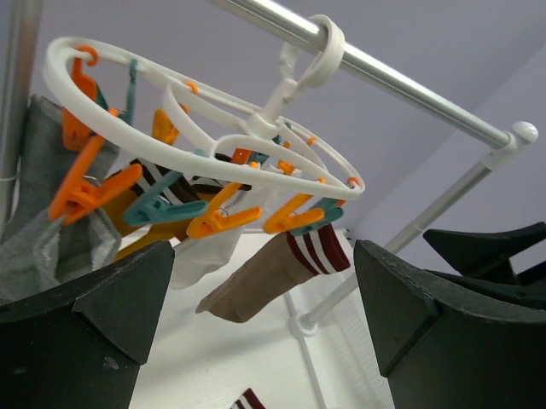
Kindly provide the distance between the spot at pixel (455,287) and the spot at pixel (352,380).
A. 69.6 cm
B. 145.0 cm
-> A
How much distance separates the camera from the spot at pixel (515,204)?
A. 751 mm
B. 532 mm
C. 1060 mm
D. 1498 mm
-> A
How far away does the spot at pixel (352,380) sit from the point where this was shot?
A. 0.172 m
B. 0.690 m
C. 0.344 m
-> B
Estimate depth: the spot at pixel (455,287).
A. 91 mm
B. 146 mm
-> A
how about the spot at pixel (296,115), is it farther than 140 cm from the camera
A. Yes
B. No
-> B
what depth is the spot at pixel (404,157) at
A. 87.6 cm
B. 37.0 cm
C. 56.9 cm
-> A
